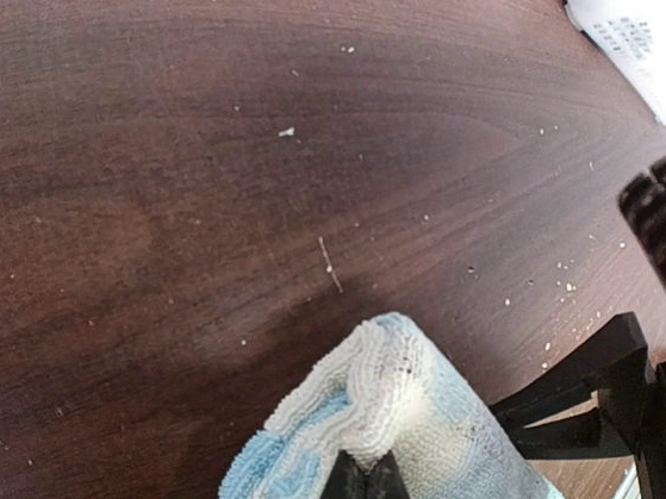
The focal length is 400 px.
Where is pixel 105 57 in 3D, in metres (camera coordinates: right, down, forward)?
(-0.068, -0.056, 0.097)

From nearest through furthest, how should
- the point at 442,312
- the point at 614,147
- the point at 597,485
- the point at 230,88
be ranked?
1. the point at 230,88
2. the point at 442,312
3. the point at 597,485
4. the point at 614,147

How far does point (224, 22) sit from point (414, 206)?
0.308ft

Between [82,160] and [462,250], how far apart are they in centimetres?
13.6

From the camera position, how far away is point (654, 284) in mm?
284

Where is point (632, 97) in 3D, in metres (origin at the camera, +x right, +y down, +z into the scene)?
(0.328, -0.174, 0.337)

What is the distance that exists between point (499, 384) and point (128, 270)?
5.85 inches

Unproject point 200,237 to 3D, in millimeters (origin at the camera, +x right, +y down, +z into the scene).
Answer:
(-36, -3, 106)

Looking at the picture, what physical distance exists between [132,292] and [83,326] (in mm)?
16

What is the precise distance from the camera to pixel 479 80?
18.0cm

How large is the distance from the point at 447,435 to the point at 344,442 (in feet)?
0.099

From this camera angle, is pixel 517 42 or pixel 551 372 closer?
pixel 551 372

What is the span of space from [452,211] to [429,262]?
2.6 cm

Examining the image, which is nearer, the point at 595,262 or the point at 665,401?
the point at 665,401

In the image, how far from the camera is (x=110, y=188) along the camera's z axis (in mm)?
95

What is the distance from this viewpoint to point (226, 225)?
11.0cm

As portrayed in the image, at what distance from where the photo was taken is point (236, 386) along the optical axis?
0.104 meters

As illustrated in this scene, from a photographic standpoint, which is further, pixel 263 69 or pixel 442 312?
pixel 442 312

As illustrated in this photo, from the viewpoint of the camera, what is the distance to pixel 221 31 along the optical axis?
0.116m

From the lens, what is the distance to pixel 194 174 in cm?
10.7

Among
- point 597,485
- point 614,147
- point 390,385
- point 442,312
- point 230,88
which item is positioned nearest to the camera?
point 390,385

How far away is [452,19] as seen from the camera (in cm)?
17.8

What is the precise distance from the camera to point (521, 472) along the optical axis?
3.94 inches
